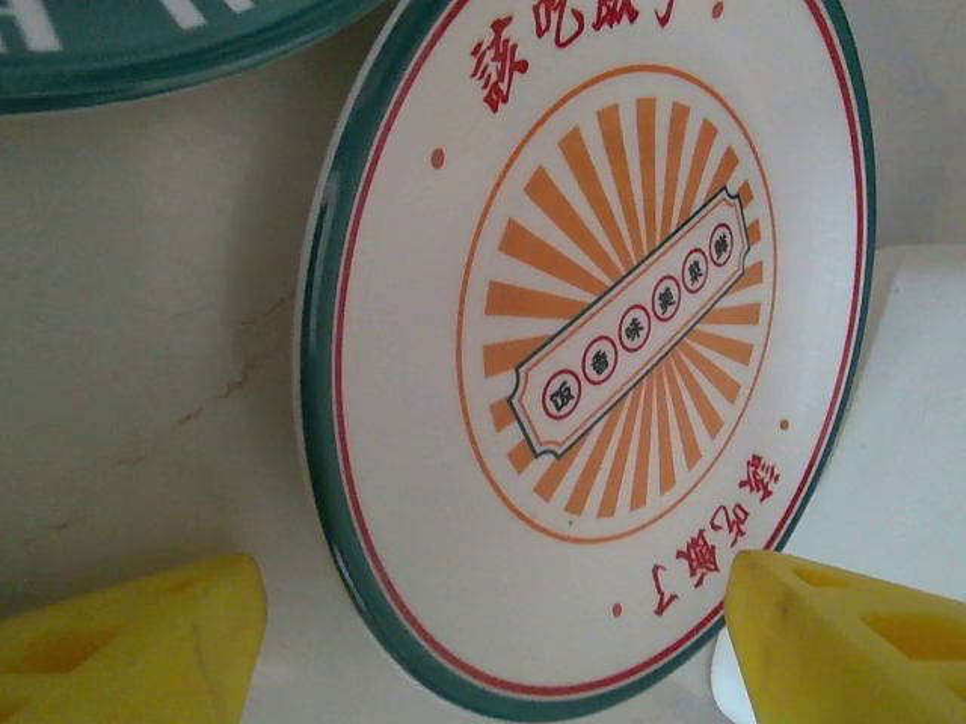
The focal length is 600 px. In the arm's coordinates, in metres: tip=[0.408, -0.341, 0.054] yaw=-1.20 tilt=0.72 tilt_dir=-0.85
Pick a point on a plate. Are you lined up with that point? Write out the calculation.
Plate: at (589, 264)
Spot straight below the gripper: (422, 532)
Error right in the picture ≈ 0.045 m
Error up in the picture ≈ 0.046 m
Picture right, in the arm's axes = (cos(yaw), sin(yaw)) = (cos(-1.20), sin(-1.20)) = (0.362, -0.932)
Picture up, in the arm's axes = (-sin(yaw), cos(yaw)) = (0.932, 0.362)
Move = error right × picture right + error up × picture up = 0.045 × (0.362, -0.932) + 0.046 × (0.932, 0.362) = (0.059, -0.025) m
Goal = tip + move = (0.408, -0.341) + (0.059, -0.025) = (0.467, -0.366) m
Distance to move = √(0.059² + (-0.025)²) = 0.064 m
Lined up (within 0.02 m)? 0.064 ≥ 0.02, so no
